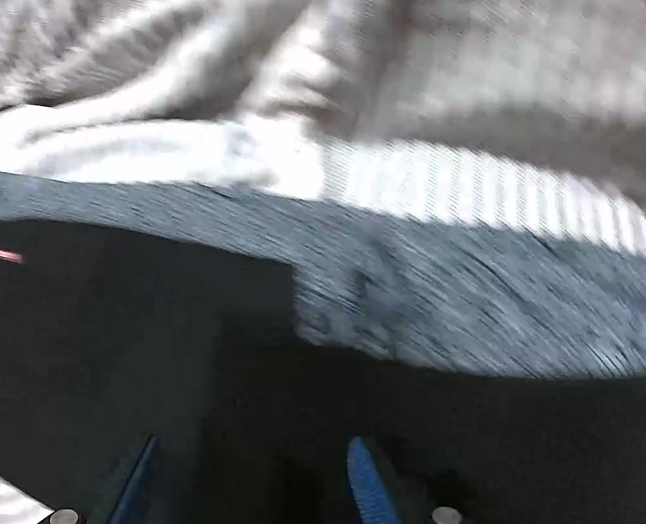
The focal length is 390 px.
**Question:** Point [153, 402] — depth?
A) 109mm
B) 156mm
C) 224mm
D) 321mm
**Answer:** B)

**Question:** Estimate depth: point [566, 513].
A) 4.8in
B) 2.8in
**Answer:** A)

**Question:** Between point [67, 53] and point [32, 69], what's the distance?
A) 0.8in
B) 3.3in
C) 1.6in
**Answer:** C)

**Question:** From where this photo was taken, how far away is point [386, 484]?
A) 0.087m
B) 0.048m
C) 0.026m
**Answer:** A)

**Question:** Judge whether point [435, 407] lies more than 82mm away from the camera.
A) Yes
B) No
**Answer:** A)

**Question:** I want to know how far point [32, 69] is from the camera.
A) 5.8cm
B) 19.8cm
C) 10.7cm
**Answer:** B)

